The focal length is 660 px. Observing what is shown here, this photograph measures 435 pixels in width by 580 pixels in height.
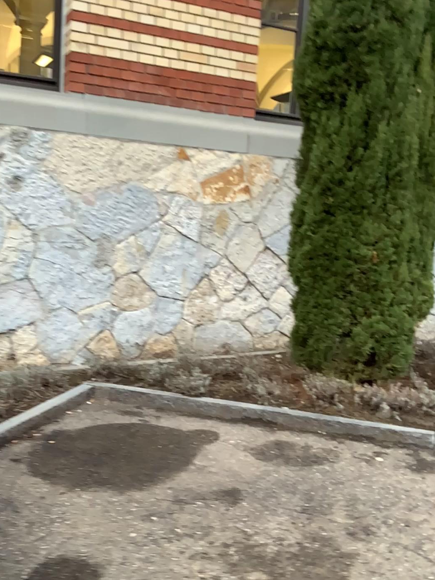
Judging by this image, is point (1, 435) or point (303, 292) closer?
point (1, 435)

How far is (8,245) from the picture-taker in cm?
459

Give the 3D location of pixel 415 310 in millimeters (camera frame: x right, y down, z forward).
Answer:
(1270, 133, 4215)

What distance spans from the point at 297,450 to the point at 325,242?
129 centimetres

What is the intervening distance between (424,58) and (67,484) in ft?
10.3

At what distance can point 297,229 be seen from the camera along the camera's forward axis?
4247 mm

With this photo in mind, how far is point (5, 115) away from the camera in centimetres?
449

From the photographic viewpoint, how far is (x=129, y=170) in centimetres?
491

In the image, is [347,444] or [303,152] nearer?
[347,444]

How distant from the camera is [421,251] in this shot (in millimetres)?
4145

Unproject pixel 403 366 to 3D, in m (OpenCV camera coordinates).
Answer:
(1.21, 0.50, 4.27)

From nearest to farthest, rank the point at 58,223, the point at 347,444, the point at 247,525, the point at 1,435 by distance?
1. the point at 247,525
2. the point at 1,435
3. the point at 347,444
4. the point at 58,223

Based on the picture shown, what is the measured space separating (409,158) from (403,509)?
82.3 inches

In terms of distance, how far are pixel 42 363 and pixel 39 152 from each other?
1.47m

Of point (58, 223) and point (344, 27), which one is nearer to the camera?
point (344, 27)

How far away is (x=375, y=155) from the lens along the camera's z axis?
3953 mm

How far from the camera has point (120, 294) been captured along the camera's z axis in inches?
196

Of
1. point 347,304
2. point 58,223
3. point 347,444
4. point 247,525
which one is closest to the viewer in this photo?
point 247,525

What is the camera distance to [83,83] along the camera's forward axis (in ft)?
15.7

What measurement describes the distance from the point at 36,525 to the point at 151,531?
18.4 inches

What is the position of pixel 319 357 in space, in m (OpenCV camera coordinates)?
(0.66, 0.44, 4.29)

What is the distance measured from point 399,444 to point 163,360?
1.75 metres

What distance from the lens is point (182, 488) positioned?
10.2ft
